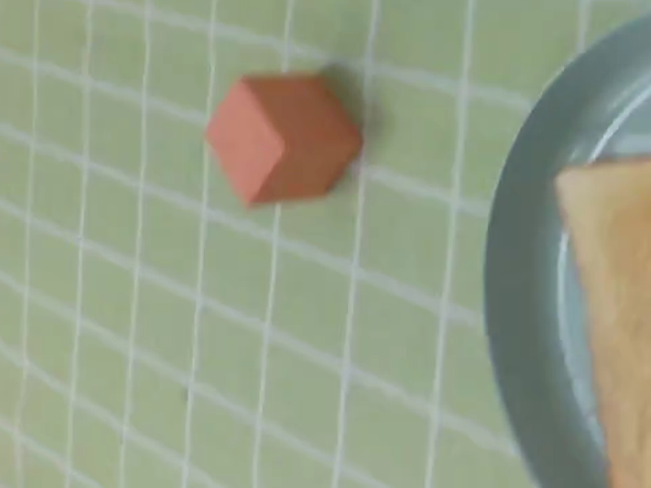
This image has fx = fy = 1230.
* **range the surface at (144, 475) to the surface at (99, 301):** 0.08 meters.
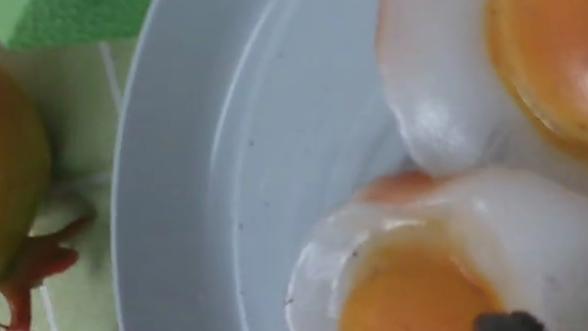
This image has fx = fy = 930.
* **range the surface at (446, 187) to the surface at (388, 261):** 0.02 meters.
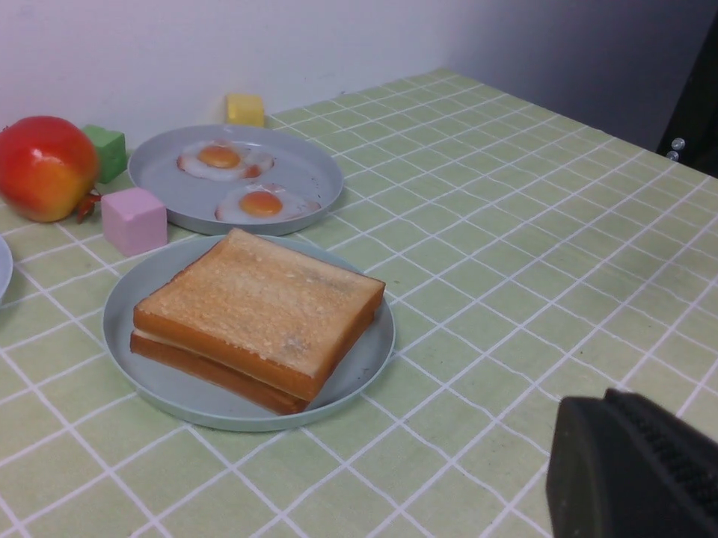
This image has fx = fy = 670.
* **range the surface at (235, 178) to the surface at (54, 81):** 0.17 meters.
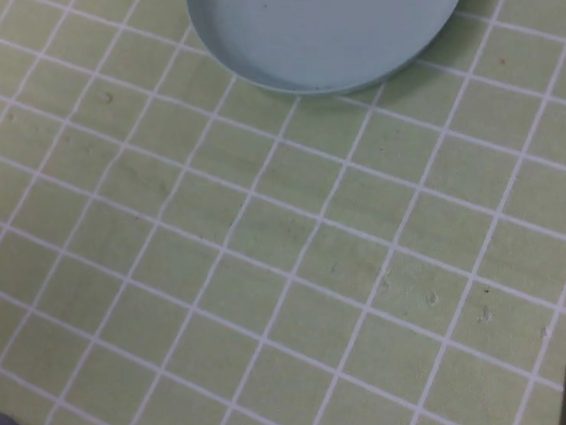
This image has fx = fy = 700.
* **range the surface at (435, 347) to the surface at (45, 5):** 0.37 meters.
